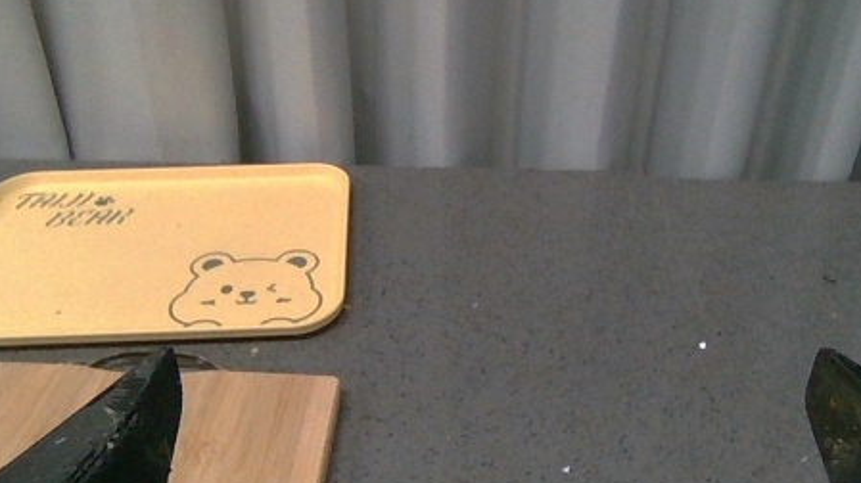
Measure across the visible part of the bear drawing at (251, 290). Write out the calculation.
True span ≈ 9.7 cm
Edges: (185, 290), (317, 290)
Span in the image = 317 - 185 = 132 px
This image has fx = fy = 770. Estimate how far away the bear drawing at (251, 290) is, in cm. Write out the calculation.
Depth = focal length × true span / span in the image = 770 × 9.7 / 132 = 56.6 cm
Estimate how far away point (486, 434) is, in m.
0.438
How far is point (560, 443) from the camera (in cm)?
43.2
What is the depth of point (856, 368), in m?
0.092
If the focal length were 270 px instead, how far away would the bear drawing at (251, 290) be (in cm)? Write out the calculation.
Depth = focal length × true span / span in the image = 270 × 9.7 / 132 = 19.8 cm
